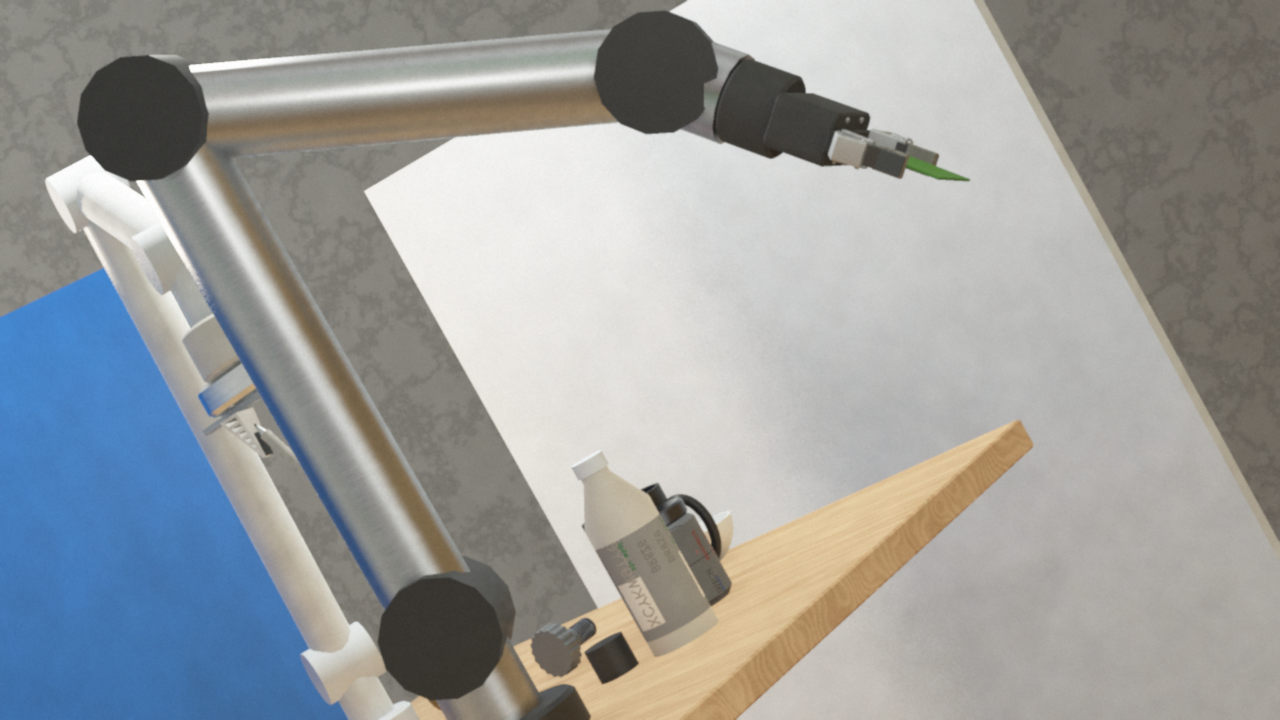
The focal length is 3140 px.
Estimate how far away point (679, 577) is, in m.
2.68
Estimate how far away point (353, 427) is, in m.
2.50
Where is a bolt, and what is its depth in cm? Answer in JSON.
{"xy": [561, 646], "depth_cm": 286.3}
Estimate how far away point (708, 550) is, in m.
2.81
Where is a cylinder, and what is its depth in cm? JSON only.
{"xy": [611, 657], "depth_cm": 269.5}
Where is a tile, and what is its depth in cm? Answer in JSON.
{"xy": [933, 170], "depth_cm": 248.0}
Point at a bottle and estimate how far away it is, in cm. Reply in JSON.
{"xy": [642, 559], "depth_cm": 266.8}
